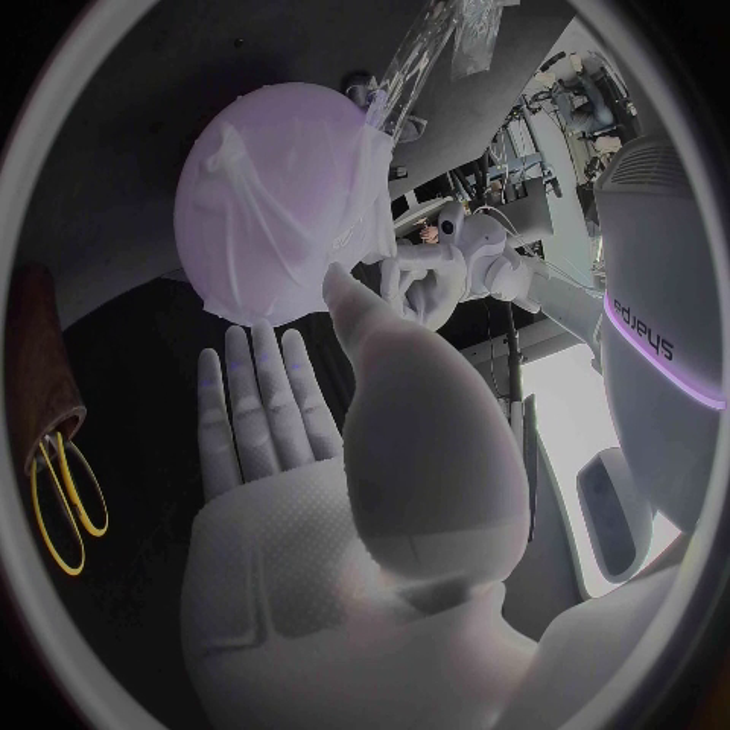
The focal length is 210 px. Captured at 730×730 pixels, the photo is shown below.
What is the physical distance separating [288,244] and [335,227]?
3.1 centimetres

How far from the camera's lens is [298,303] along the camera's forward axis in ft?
0.48

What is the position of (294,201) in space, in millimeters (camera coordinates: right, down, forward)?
(-35, -71, 96)

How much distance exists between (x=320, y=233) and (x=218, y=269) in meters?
0.07

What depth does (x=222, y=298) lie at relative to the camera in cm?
11.8

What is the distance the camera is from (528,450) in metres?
0.43

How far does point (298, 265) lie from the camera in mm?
119

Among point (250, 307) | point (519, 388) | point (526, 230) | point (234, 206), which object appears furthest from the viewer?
point (526, 230)

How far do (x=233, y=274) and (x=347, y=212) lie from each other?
7.7cm

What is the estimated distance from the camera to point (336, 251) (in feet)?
0.43

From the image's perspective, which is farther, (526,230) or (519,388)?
(526,230)

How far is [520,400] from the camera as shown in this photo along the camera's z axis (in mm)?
497

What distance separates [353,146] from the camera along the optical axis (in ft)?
0.31

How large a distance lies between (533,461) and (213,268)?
689 millimetres

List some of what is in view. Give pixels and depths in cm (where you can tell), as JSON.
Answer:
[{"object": "mask", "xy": [291, 228], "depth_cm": 10.2}, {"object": "balloon", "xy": [274, 189], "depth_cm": 8.8}, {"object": "yellow-handled scissors", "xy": [61, 504]}]

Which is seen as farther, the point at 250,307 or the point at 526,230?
the point at 526,230

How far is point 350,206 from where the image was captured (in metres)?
0.11

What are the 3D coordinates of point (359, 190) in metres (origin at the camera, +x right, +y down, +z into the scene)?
(0.001, -0.086, 0.111)
